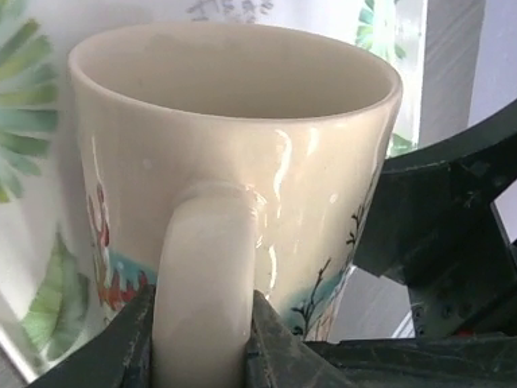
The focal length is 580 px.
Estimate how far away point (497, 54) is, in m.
0.532
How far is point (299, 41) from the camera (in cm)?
19.1
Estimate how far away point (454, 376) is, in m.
0.143
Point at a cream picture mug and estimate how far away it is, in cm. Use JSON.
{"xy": [271, 160], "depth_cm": 12.9}
